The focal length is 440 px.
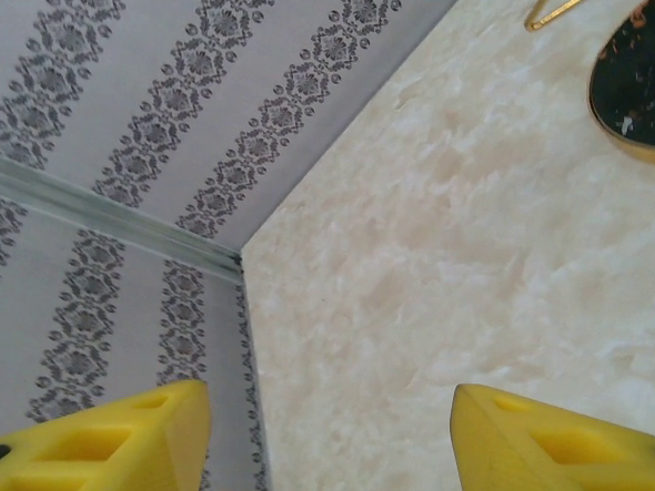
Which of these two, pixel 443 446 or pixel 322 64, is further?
pixel 322 64

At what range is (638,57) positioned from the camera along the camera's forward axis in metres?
0.316

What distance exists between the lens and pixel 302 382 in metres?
0.500

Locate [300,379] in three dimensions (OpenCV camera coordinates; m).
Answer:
(-0.031, 0.155, 0.505)

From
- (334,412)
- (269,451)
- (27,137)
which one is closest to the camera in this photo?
(334,412)

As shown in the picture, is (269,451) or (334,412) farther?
(269,451)

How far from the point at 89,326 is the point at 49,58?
1.075 feet

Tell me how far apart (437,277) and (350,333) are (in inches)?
4.68

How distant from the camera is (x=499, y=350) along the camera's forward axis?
338mm

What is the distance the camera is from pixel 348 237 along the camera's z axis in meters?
0.531

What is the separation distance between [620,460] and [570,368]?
10.60 inches

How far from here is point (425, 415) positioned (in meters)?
0.367

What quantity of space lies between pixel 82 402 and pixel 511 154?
1.679ft

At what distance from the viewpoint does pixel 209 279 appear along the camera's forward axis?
74.4 centimetres

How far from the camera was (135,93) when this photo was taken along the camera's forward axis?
1.853 ft

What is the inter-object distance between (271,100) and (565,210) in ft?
1.371

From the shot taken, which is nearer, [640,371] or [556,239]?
[640,371]

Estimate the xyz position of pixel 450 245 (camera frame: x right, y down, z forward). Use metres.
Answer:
(0.115, 0.000, 0.410)

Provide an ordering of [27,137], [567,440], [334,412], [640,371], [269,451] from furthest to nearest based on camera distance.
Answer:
[27,137], [269,451], [334,412], [640,371], [567,440]

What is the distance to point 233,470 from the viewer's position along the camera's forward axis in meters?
0.541

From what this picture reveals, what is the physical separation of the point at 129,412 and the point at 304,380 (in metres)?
0.442

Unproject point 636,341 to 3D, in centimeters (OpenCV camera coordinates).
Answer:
(19.5, 6.1, 27.2)

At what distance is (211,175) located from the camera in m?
0.671
